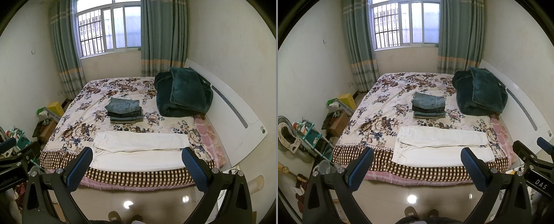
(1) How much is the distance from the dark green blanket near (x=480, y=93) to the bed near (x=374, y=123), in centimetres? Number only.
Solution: 107
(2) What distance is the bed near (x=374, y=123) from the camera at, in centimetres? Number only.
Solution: 92
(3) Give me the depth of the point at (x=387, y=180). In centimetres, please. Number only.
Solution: 66
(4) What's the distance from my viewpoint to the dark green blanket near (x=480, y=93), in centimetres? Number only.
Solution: 90
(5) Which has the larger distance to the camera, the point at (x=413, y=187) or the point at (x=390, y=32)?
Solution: point at (x=390, y=32)
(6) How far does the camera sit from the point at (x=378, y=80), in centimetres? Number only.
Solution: 158
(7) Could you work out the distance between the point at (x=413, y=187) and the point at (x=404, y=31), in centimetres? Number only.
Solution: 245
